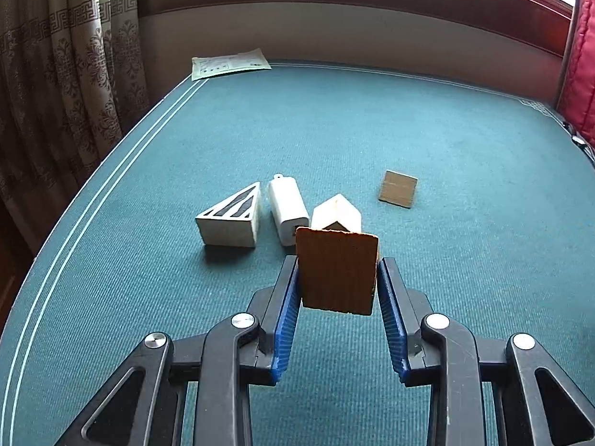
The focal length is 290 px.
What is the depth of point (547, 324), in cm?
16.6
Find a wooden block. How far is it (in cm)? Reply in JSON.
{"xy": [336, 261], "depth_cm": 10.3}
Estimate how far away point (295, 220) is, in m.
0.198
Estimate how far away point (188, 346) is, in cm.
6.8
